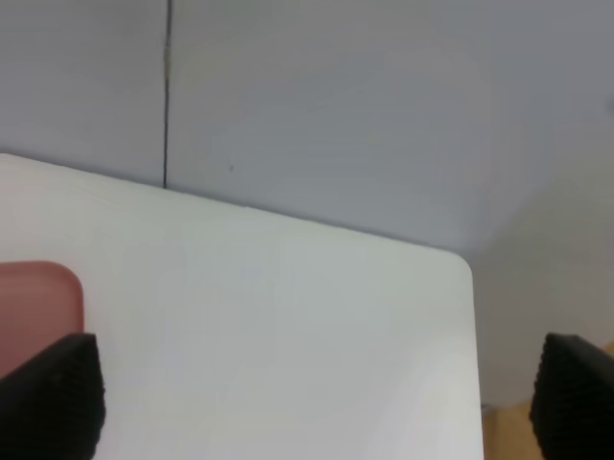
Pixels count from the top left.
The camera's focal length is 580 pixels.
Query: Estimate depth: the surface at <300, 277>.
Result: 68.0cm
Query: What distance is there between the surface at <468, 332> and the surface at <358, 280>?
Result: 14.2cm
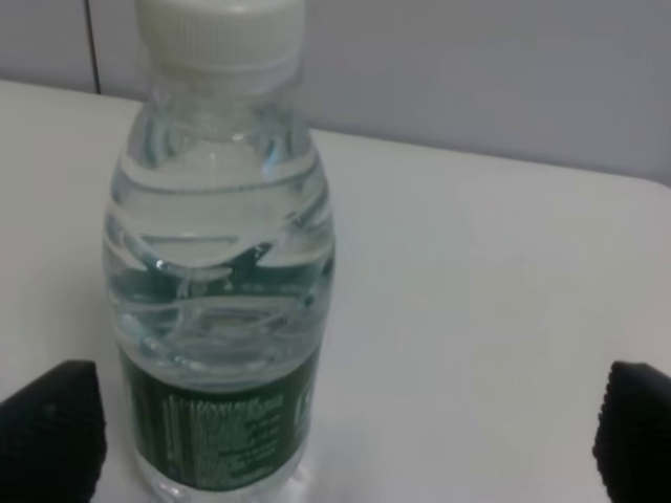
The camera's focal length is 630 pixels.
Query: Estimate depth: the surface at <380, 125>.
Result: 43.5cm
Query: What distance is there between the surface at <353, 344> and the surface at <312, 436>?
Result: 5.5cm
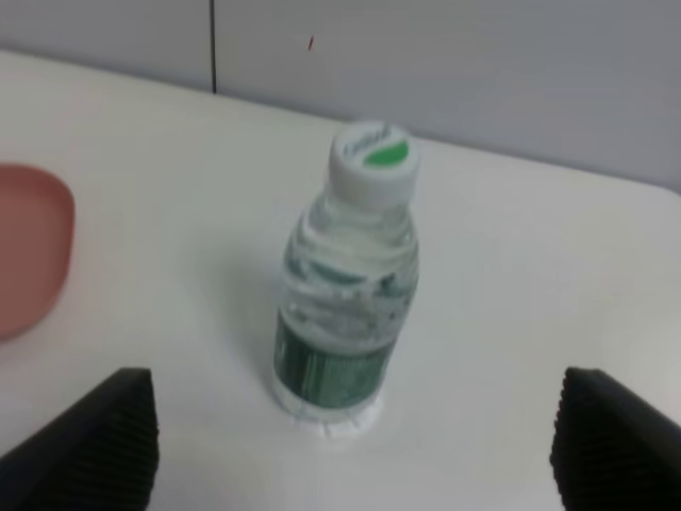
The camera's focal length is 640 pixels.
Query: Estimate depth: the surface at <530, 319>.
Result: 42.1cm
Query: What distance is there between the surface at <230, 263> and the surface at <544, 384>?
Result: 21.0cm
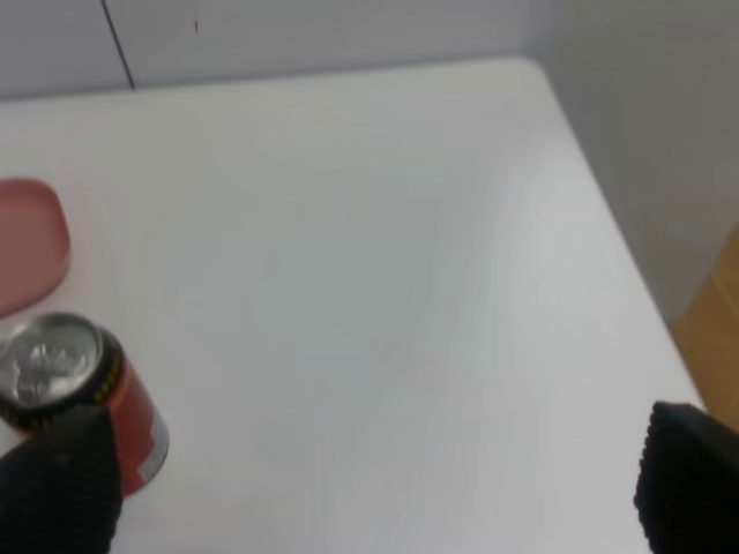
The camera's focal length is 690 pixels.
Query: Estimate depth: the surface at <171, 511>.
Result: 40.7cm
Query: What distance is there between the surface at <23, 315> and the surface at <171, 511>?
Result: 20.4cm
